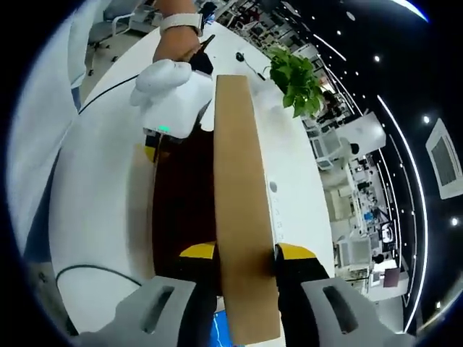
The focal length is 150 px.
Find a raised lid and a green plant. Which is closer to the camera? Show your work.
Raised lid: at (237, 166), depth ≈ 12.4 cm
Green plant: at (293, 72), depth ≈ 50.8 cm
Compare the depths: 12.4 < 50.8
Closer: raised lid
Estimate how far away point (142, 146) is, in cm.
25.7
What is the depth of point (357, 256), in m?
1.459
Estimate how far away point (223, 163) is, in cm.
12.5
